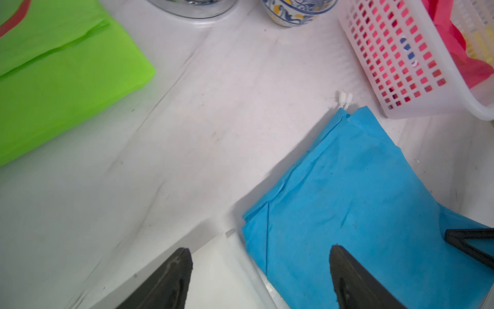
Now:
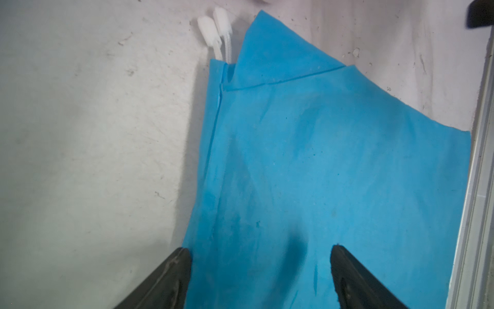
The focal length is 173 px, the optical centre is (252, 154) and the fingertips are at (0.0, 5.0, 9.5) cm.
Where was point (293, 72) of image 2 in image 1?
[372, 133]
